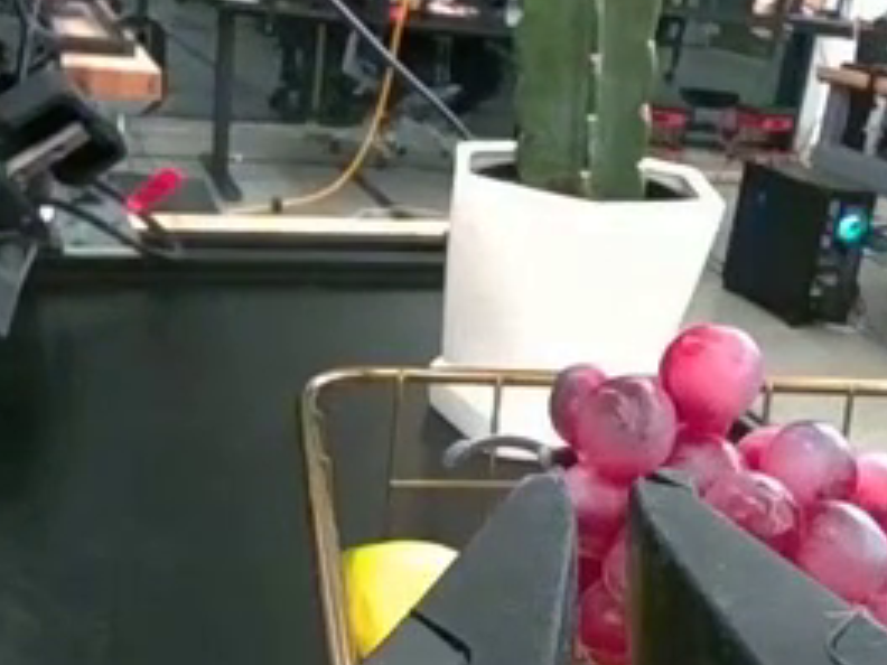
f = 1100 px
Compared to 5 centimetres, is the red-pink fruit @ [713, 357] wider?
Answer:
no
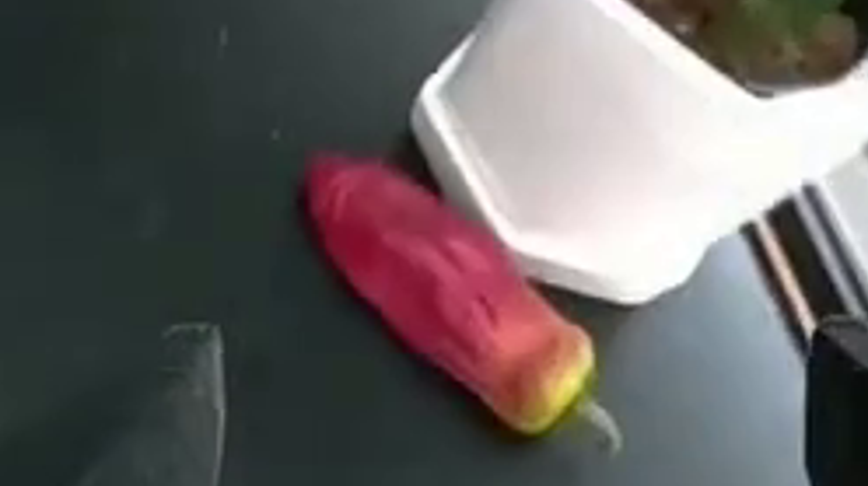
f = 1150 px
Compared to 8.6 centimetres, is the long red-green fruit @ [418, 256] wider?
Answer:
no
